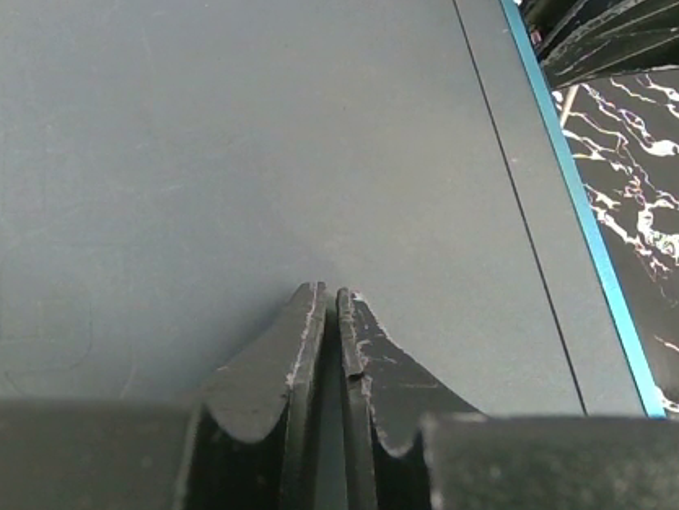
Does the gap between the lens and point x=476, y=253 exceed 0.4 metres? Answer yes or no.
no
